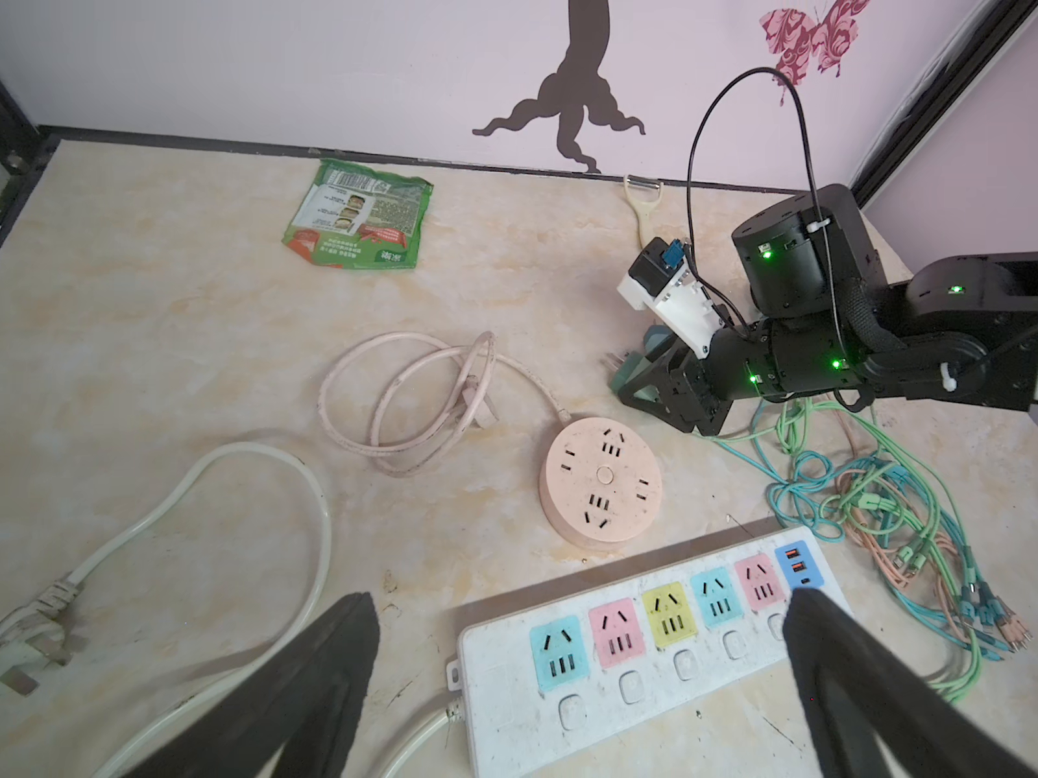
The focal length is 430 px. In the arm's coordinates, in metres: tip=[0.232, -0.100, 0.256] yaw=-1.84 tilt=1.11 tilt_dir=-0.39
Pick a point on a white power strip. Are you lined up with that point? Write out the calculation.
White power strip: pixel (656, 646)
Where the gripper would land if lowered straight down: (495, 680)
Gap right in the picture ~ 0.109 m
Gap up in the picture ~ 0.018 m
Picture right, in the arm's axes = (cos(yaw), sin(yaw)) = (cos(-1.84), sin(-1.84)) = (-0.266, -0.964)
Picture up, in the arm's axes = (-sin(yaw), cos(yaw)) = (0.964, -0.266)
Move = gap right * picture right + gap up * picture up = 0.109 * (-0.266, -0.964) + 0.018 * (0.964, -0.266) = (-0.012, -0.110) m
New position = tip + move = (0.232, -0.100) + (-0.012, -0.110) = (0.220, -0.210) m
Length of the move = sqrt((-0.012)**2 + (-0.110)**2) = 0.111 m
Lined up (within 0.02 m)? 0.111 >= 0.02, so no
